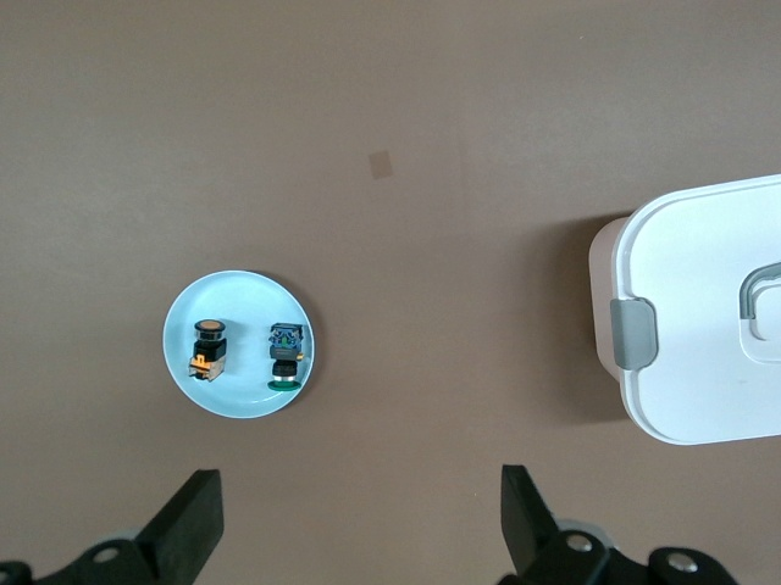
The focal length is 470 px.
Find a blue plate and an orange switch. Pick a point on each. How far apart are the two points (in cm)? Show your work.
Blue plate: pixel (243, 300), depth ≈ 57.6 cm
Orange switch: pixel (206, 349), depth ≈ 55.2 cm
Gap across the image ≈ 6.7 cm
Depth gap = 57.6 - 55.2 = 2.4 cm
Total distance = √(gap across the image² + depth gap²) = √(6.7² + 2.4²) = 7.1 cm
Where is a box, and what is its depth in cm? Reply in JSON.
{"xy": [708, 317], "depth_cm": 41.7}
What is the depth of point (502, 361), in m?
0.59
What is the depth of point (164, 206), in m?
0.56
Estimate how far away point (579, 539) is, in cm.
10.4
